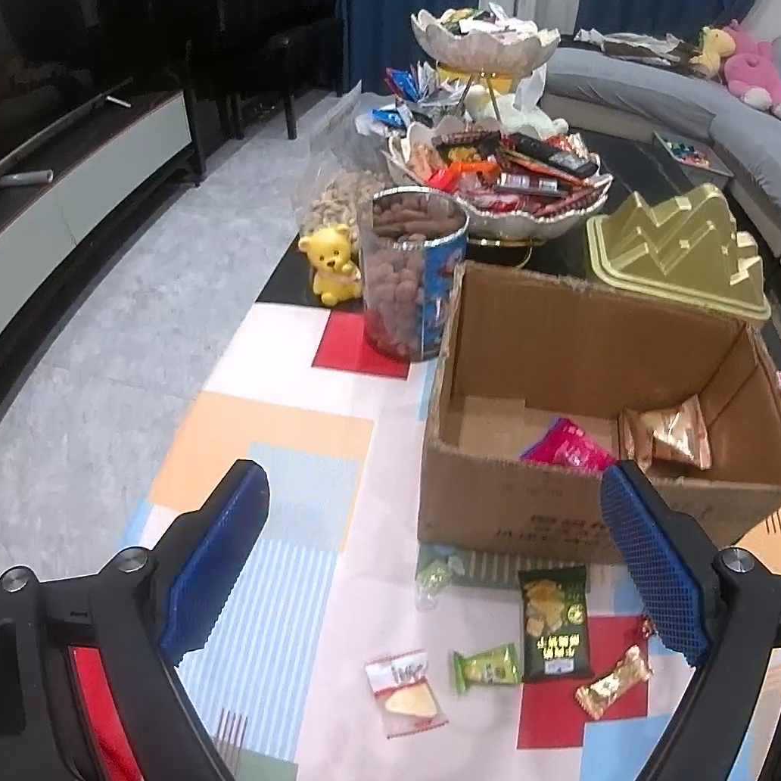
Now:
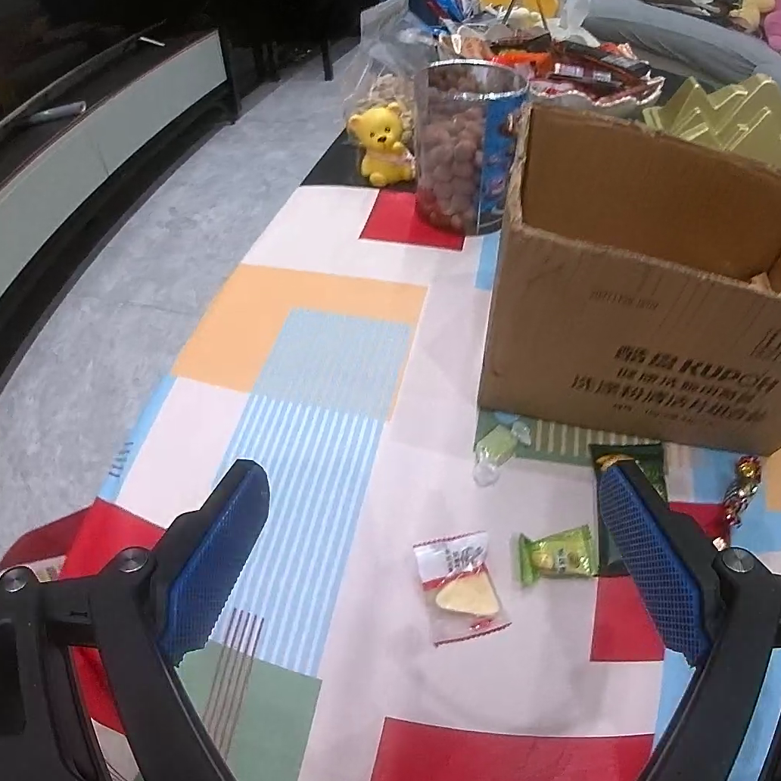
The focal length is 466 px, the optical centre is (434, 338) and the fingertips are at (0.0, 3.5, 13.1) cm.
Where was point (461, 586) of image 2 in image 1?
[406, 694]
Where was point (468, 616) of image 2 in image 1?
[412, 717]
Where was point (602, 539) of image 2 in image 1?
[527, 654]
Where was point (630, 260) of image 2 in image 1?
[533, 469]
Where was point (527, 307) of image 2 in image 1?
[450, 489]
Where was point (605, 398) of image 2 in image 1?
[527, 541]
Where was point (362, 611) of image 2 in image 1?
[326, 713]
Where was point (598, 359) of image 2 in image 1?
[515, 521]
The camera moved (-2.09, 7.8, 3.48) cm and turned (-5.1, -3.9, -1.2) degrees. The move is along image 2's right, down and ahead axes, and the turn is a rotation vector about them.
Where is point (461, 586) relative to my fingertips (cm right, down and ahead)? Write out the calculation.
Match in image 1: (406, 694)
Lens distortion: too large to triangulate
Depth ≈ 22.5 cm
Right of the camera ≈ 1.5 cm
Down from the camera ≈ 13.3 cm
From the fingertips = (right, down, depth) - fingertips = (1.5, 13.3, 22.5) - (0.0, 3.5, 13.1) = (1.5, 9.8, 9.4) cm
Is that point where the fingertips would close? no
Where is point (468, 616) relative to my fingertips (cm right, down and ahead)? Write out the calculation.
Match in image 1: (412, 717)
Lens distortion: too large to triangulate
Depth ≈ 21.7 cm
Right of the camera ≈ 1.8 cm
Down from the camera ≈ 14.8 cm
From the fingertips = (right, down, depth) - fingertips = (1.8, 14.8, 21.7) - (0.0, 3.5, 13.1) = (1.8, 11.3, 8.6) cm
Is that point where the fingertips would close? no
